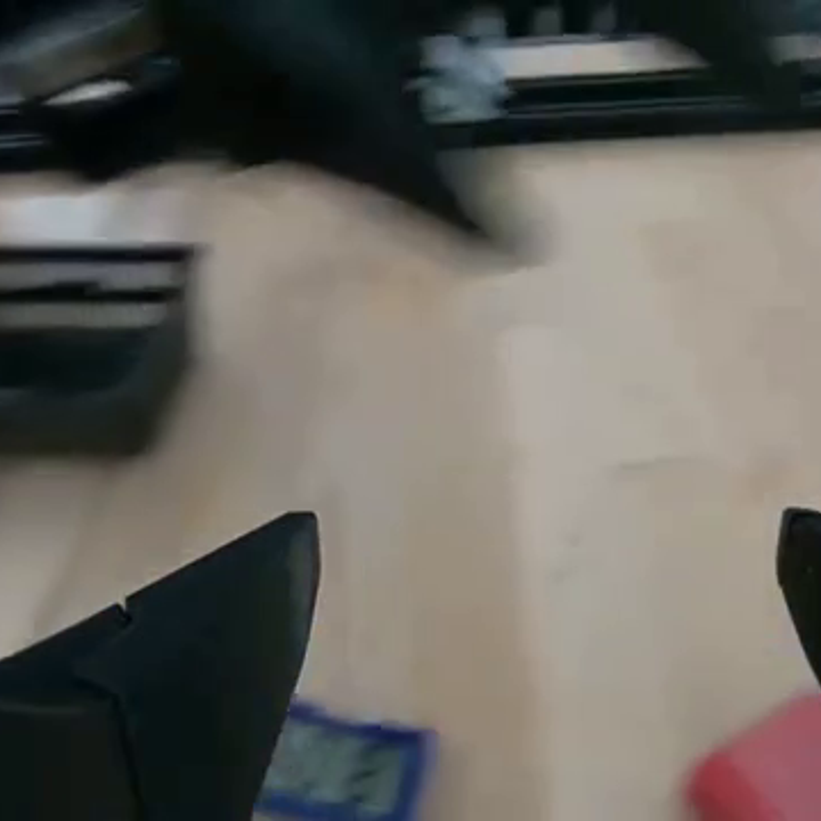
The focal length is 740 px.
[INFO] the black tray at (30, 345) approach depth from the jaw tips: 288 millimetres
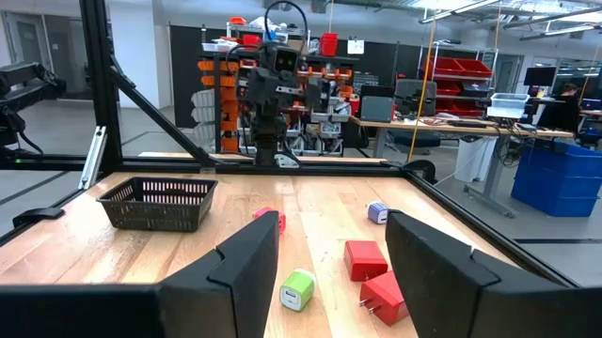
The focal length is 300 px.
[INFO] the green block at (296, 288) approach depth from the jaw tips: 165 millimetres
